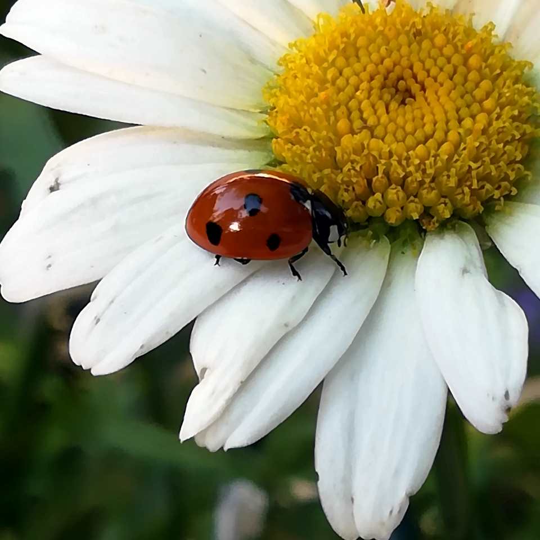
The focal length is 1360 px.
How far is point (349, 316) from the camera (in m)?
0.060
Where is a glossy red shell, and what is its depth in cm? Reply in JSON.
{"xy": [246, 225], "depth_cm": 6.2}
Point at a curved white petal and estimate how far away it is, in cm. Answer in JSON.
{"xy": [140, 156], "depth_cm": 6.6}
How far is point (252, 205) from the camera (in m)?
0.062
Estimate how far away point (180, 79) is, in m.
0.068
